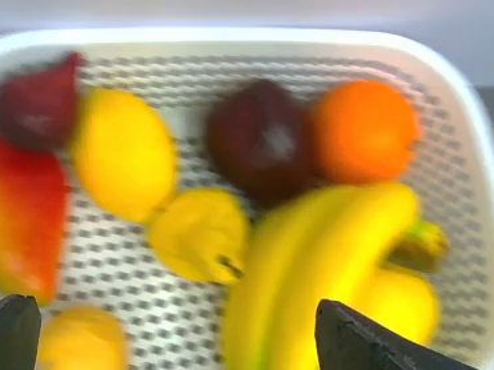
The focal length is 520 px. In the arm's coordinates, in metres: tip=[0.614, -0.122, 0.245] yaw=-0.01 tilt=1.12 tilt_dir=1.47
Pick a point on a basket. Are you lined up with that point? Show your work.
Basket: pixel (200, 43)
Spot straight below the gripper: (123, 341)
Gap right in the picture ≈ 0.038 m
Gap up in the picture ≈ 0.177 m
Picture right, in the arm's axes = (cos(yaw), sin(yaw)) = (cos(-0.01), sin(-0.01)) = (1.000, -0.010)
Picture up, in the arm's axes = (-sin(yaw), cos(yaw)) = (0.010, 1.000)
Move = gap right * picture right + gap up * picture up = 0.038 * (1.000, -0.010) + 0.177 * (0.010, 1.000) = (0.040, 0.177) m
New position = tip + move = (0.614, -0.122) + (0.040, 0.177) = (0.654, 0.055) m
Distance to move = sqrt(0.040^2 + 0.177^2) = 0.181 m
Lined up (within 0.02 m)? 0.181 >= 0.02, so no
